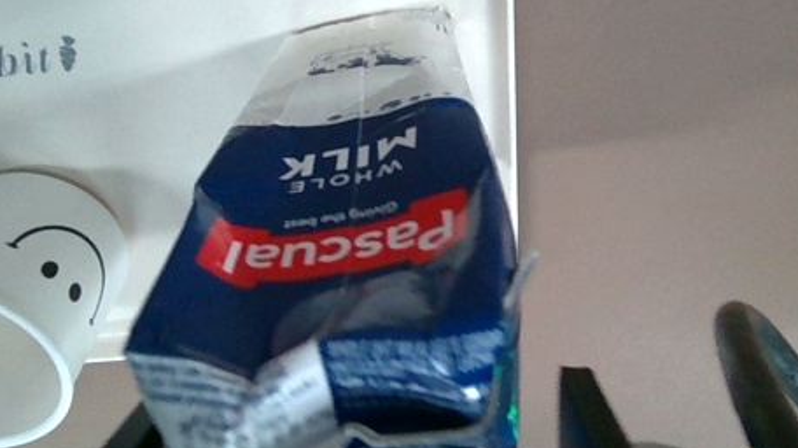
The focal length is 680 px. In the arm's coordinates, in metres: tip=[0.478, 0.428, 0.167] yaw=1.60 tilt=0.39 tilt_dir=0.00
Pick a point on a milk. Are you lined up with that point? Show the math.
Milk: pixel (357, 296)
Where the gripper would land: (398, 93)
Gap right in the image ≈ 0.000 m
Gap up in the image ≈ 0.050 m (measured in the arm's xy plane; from this camera angle, the point appears below the landing spot)
Image right, in the arm's axes = (cos(yaw), sin(yaw)) = (cos(1.60), sin(1.60)) = (-0.029, 1.000)
Image up, in the arm's axes = (-sin(yaw), cos(yaw)) = (-1.000, -0.029)
Move = gap right × image right + gap up × image up = 0.000 × (-0.029, 1.000) + 0.050 × (-1.000, -0.029) = (-0.050, -0.001) m
Goal = tip + move = (0.478, 0.428) + (-0.050, -0.001) = (0.428, 0.427) m
Distance to move = √((-0.050)² + (-0.001)²) = 0.050 m
Lined up (within 0.02 m)? 0.050 ≥ 0.02, so no
